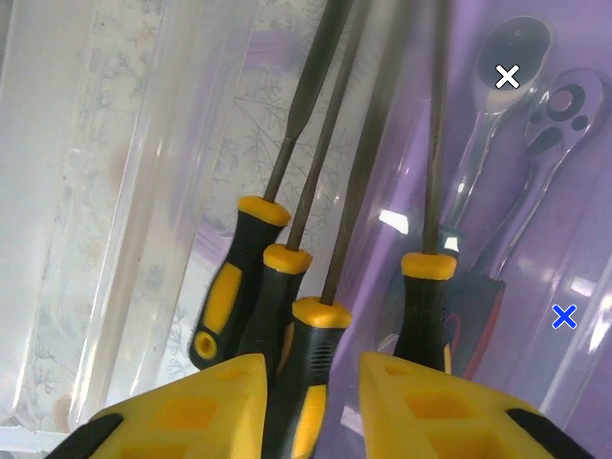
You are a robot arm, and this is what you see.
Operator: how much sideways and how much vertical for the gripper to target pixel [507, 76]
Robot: right: 78mm; up: 64mm
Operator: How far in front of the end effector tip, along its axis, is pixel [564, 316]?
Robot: approx. 52mm
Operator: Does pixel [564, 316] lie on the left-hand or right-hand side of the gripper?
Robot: right
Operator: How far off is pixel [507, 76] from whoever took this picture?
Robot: approx. 146mm
